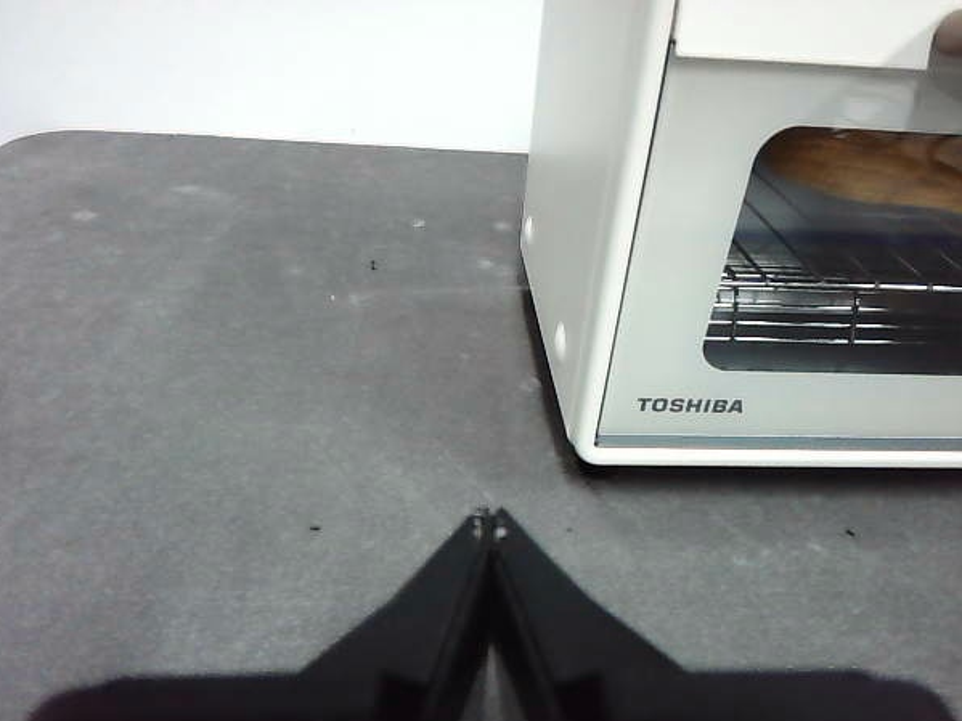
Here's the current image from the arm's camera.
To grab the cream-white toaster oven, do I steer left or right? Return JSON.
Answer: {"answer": "right"}
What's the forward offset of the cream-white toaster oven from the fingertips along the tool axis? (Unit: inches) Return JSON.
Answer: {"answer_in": 5.0}
